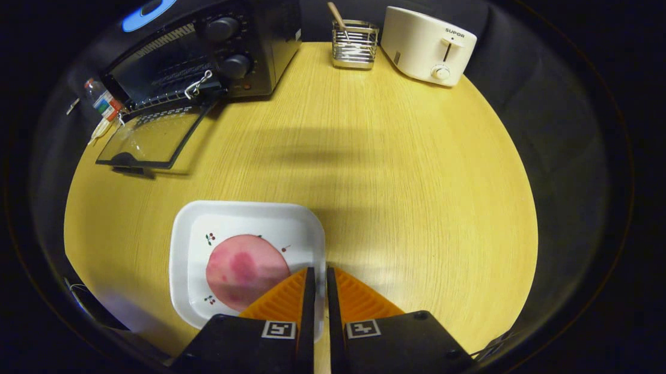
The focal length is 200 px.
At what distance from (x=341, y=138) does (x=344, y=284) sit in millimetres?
172

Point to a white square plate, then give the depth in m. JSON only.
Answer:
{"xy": [196, 230], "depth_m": 0.167}

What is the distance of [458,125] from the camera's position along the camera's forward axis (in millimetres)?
238

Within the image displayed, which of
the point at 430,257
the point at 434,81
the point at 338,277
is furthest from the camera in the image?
the point at 434,81

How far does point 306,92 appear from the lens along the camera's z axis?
24.7cm

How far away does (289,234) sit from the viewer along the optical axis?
0.17 meters

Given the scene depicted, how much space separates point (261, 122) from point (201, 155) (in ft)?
0.30

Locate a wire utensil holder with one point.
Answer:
(354, 44)

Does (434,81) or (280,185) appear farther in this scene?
(434,81)

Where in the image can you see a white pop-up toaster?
(428, 44)

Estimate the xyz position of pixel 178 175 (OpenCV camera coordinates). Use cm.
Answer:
(-20.0, -1.8, 19.8)

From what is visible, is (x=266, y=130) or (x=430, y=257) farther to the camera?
(x=266, y=130)

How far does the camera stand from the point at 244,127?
0.730ft

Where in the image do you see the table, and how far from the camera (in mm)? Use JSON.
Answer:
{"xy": [413, 176], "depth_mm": 204}

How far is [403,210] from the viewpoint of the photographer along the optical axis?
0.19 m

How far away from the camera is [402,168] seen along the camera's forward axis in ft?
0.68

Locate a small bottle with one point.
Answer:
(103, 102)

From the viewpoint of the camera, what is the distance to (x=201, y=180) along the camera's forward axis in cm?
19.7

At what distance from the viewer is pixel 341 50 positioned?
0.25 meters

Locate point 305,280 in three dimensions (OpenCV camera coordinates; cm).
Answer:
(-1.9, 7.4, 12.2)

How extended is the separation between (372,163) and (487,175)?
0.557 ft

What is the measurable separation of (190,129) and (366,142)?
20.7 centimetres

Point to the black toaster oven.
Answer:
(244,44)
